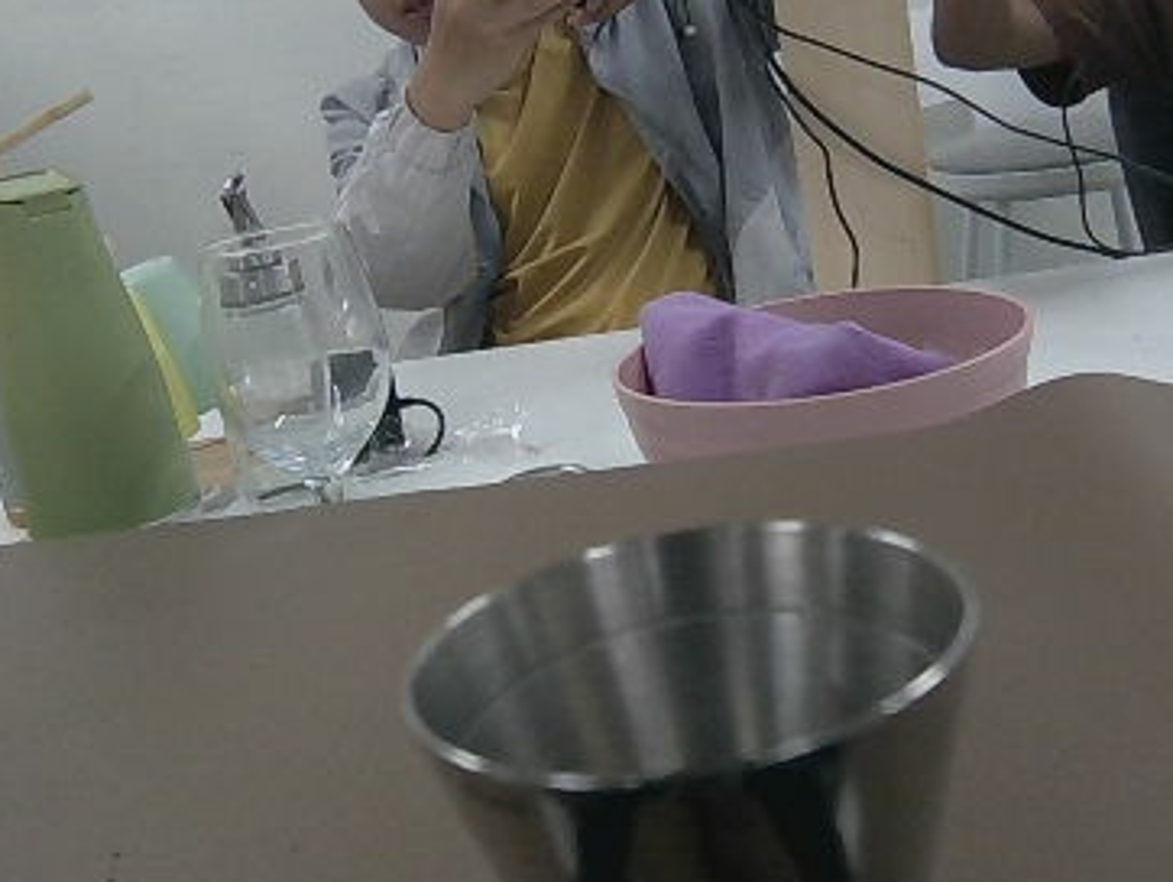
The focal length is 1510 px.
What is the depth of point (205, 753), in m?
0.381
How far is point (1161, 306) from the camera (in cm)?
103.7
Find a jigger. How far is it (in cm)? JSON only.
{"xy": [688, 727], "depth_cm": 14.7}
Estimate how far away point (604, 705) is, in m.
0.144
